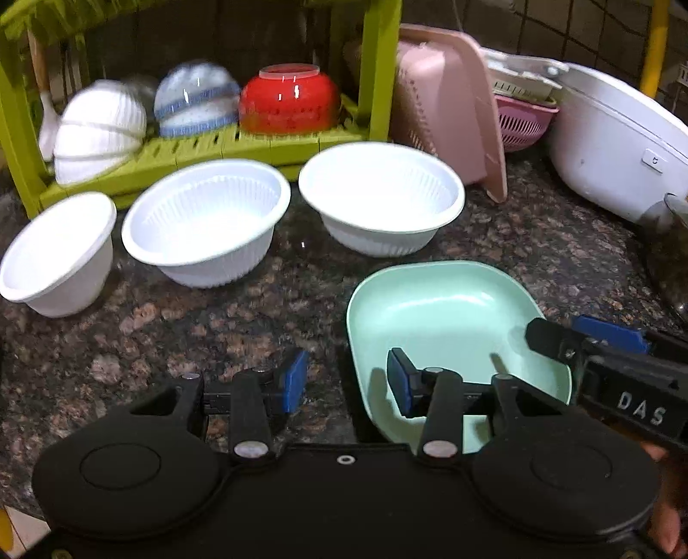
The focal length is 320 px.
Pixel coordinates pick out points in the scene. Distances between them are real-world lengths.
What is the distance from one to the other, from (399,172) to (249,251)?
153mm

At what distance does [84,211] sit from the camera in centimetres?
20.9

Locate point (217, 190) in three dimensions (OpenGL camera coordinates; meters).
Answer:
(-0.110, 0.077, -0.250)

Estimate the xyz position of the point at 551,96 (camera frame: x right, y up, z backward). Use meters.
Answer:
(0.327, 0.293, -0.372)

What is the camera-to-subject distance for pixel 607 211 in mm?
371

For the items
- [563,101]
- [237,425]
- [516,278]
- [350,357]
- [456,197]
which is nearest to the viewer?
[237,425]

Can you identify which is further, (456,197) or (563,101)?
(563,101)

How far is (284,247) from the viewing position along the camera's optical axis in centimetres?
26.2

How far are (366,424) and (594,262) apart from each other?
0.303m

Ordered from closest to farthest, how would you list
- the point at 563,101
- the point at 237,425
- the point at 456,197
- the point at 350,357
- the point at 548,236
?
the point at 237,425 < the point at 350,357 < the point at 456,197 < the point at 548,236 < the point at 563,101

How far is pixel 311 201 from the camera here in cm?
21.0

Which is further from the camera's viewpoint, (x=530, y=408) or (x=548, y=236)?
(x=548, y=236)

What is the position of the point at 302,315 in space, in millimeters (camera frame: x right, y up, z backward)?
(-30, -24, -214)

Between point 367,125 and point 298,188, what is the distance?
0.330 feet

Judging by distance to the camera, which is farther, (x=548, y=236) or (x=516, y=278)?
(x=548, y=236)

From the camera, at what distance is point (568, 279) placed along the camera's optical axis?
0.837ft

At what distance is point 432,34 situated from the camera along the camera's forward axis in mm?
236

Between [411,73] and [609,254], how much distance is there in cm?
30.9

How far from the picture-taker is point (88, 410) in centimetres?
14.5

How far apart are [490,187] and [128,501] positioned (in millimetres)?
387

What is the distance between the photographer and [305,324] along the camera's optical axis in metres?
0.209

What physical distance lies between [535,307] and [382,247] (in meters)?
0.113

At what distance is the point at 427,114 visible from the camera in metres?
0.267
